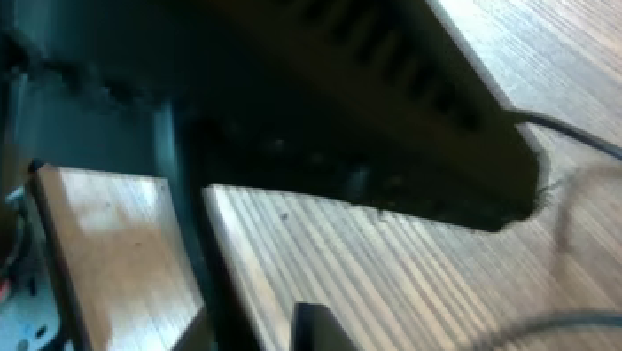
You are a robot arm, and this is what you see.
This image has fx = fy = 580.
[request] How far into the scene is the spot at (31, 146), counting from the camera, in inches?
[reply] 3.4 inches.
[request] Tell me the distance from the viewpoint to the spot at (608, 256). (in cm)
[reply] 28.1 centimeters.
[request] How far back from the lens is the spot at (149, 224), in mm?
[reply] 404 millimeters.
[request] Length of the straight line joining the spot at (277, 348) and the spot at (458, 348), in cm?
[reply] 10.0 centimeters.
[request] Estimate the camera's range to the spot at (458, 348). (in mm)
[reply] 296 millimeters.
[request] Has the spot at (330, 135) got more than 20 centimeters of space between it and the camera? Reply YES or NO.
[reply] NO.
